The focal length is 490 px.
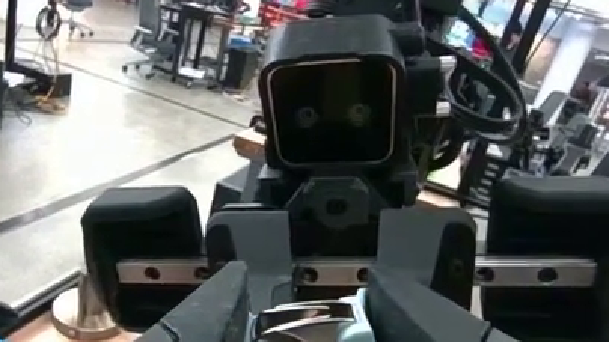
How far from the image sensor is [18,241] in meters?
2.174

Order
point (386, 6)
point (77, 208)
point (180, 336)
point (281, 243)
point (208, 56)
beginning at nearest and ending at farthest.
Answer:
point (180, 336) → point (281, 243) → point (386, 6) → point (77, 208) → point (208, 56)

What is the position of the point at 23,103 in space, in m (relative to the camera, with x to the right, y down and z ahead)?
(-2.211, -0.536, 3.703)

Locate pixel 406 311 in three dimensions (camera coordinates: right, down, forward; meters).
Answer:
(0.017, 0.024, 0.083)

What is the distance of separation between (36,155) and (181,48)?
7.896 ft

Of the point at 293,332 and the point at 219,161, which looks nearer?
the point at 293,332

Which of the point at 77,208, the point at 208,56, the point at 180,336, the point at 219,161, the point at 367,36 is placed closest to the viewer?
the point at 180,336

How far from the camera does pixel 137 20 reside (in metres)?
5.392

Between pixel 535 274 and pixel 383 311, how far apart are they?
98 mm

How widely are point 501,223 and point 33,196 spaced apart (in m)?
2.911

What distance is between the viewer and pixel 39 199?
259.0 centimetres

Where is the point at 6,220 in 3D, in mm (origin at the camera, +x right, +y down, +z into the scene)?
(-1488, 245, 2303)

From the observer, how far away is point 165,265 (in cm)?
17.5

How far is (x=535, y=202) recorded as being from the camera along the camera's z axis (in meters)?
0.164

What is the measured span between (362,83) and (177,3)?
5.330 metres

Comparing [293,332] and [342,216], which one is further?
[342,216]

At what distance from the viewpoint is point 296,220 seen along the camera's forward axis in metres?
0.180

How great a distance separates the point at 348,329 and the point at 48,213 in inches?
108.46

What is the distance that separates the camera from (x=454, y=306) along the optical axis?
0.083 metres

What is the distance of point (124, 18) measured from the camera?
17.780 feet

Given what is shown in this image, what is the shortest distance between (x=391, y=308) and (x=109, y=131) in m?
4.146

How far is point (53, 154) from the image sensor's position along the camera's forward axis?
320.9 cm
